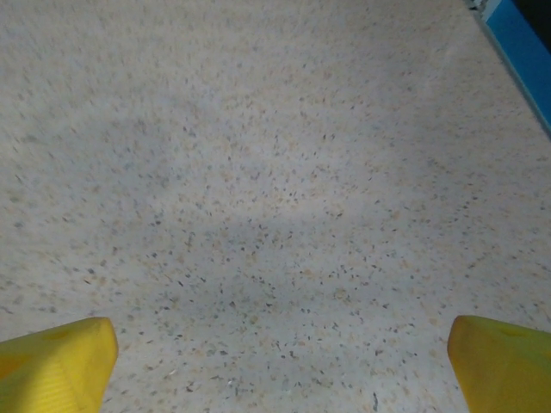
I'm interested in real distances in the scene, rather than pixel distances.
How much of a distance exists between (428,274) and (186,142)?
0.587 ft

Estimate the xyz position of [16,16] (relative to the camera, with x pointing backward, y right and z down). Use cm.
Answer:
(-26.3, -20.4, -15.2)

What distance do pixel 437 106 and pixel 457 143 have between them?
0.131ft

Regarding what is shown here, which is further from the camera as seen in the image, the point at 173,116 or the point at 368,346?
the point at 173,116

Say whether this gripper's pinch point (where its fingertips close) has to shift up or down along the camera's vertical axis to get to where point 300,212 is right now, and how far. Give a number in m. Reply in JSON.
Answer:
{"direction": "up", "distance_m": 0.033}

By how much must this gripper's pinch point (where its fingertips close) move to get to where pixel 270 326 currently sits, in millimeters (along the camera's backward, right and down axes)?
(-87, -5, 28)

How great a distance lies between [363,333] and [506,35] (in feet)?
1.460

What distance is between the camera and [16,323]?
16.3 cm

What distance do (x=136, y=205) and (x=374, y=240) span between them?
0.148 meters

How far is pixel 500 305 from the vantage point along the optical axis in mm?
205

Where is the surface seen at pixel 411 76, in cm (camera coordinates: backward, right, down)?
(-30.0, 12.1, -12.0)

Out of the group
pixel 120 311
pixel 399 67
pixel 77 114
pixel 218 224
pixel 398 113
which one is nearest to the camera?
pixel 120 311

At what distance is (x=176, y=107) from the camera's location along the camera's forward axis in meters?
0.243

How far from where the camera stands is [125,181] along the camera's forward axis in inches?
8.21

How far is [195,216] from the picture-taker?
0.670 ft

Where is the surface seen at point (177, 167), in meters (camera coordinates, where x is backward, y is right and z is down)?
(-0.219, -0.064, -0.028)

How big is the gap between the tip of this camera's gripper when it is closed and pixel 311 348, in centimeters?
9.5

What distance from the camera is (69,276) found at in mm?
177

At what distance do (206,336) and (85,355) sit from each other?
0.315 feet

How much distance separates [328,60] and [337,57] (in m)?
0.010

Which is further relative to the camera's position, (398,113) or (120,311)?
(398,113)

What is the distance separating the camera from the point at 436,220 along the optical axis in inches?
9.01

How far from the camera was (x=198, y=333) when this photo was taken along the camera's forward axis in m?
0.173

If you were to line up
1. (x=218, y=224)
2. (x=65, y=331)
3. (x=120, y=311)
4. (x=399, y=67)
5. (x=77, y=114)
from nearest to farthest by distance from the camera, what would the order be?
(x=65, y=331)
(x=120, y=311)
(x=218, y=224)
(x=77, y=114)
(x=399, y=67)

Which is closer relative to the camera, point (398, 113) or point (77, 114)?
point (77, 114)

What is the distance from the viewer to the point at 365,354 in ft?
0.591

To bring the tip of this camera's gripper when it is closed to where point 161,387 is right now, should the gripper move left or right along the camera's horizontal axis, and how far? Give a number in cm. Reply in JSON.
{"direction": "left", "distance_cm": 5.6}
